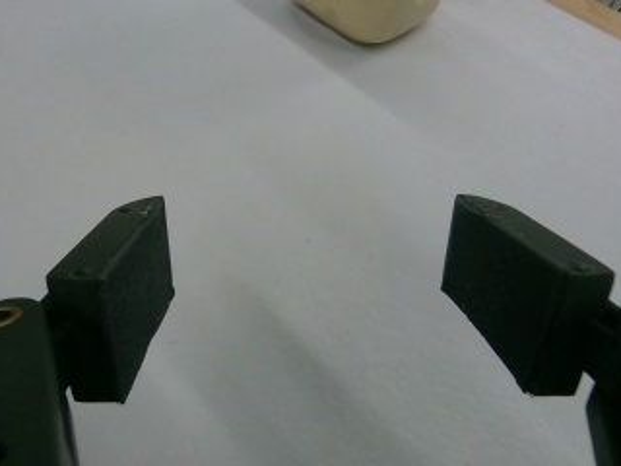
Q1. I'd like to know the distance between the surface at 546,187 and the surface at 24,119.
A1. 258 mm

Q2. Not the pixel distance, the real one: how far is the surface at 424,404 from the surface at 253,92?
A2. 168 mm

Q3. At what distance from the camera does the surface at 303,366 appear?
A3. 148 mm

Q4. Give me the depth of the surface at 253,92.
A4. 222 mm

